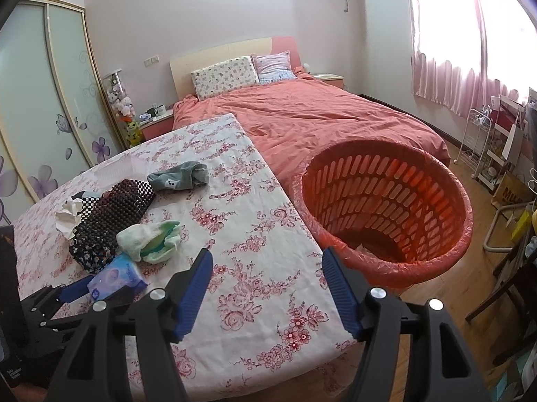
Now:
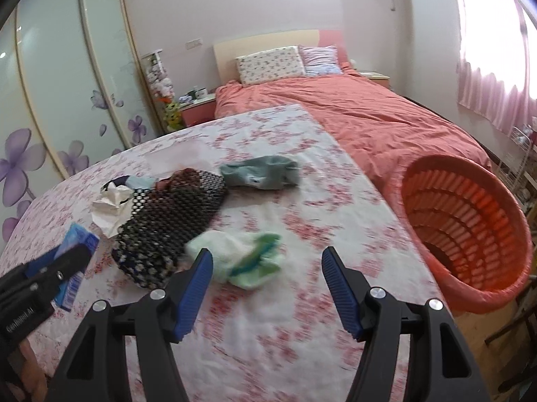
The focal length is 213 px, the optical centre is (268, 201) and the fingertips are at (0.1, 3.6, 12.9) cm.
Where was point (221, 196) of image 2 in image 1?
[149, 199]
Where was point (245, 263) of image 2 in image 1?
[154, 245]
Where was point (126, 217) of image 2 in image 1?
[79, 221]
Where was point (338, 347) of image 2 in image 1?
[220, 310]
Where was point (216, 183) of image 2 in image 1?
[146, 190]
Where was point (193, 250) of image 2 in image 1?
[120, 238]
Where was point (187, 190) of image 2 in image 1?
[121, 196]
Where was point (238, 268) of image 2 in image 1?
[150, 249]
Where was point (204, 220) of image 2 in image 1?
[134, 218]
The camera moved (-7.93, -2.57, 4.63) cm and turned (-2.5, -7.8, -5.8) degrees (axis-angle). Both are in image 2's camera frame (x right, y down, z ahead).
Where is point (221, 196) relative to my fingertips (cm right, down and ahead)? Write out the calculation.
In image 1: (149, 199)
Lens distortion: too large to triangulate
Depth ≈ 25.6 cm
Right of the camera = (x - centre x) × depth / focal length = (221 - 268) × 25.6 / 213 = -5.6 cm
Down from the camera = (y - centre y) × depth / focal length = (196 - 201) × 25.6 / 213 = -0.6 cm
Offset = (right, down, depth) - fingertips = (-5.6, -0.6, 25.6) - (0.1, 3.6, 12.9) = (-5.7, -4.2, 12.7) cm
If I closed now, would that point be between the fingertips? no
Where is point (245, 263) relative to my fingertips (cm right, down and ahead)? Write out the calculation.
In image 1: (154, 245)
Lens distortion: too large to triangulate
Depth ≈ 16.8 cm
Right of the camera ≈ -1.9 cm
Down from the camera ≈ 5.1 cm
Offset = (right, down, depth) - fingertips = (-1.9, 5.1, 16.8) - (0.1, 3.6, 12.9) = (-2.0, 1.5, 3.9) cm
If I closed now, would that point be between the fingertips? no
